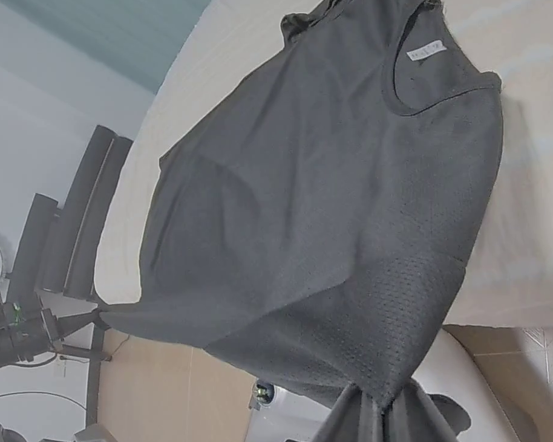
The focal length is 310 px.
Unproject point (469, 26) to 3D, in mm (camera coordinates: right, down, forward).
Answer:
(161, -179, 215)

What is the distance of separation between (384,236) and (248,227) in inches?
7.04

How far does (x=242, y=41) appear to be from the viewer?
0.66 metres

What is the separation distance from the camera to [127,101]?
2.46 meters

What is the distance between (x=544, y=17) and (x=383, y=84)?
0.501 feet

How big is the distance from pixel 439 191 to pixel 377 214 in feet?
0.16

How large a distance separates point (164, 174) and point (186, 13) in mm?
1747

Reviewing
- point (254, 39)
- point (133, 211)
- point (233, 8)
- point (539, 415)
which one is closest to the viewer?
point (539, 415)

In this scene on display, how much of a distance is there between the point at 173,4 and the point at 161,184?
1.77 meters

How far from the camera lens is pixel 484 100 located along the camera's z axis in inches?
6.50

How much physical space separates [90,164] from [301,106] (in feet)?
7.48

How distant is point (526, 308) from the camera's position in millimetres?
151

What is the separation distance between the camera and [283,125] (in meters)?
0.36

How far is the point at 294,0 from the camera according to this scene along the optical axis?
0.54m

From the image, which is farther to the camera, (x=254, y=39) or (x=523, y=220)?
(x=254, y=39)

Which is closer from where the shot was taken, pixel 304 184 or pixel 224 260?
pixel 304 184

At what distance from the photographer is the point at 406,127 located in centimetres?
20.9

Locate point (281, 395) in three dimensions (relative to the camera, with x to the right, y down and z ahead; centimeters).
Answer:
(-0.4, 26.6, 45.6)

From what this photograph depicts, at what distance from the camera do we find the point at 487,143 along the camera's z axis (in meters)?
0.15

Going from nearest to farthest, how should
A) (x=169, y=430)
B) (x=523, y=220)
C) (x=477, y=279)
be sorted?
(x=523, y=220) < (x=477, y=279) < (x=169, y=430)

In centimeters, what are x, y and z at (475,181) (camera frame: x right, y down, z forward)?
(11.2, -2.3, 15.4)

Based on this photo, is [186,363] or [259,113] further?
[186,363]

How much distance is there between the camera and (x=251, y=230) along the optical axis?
13.30 inches
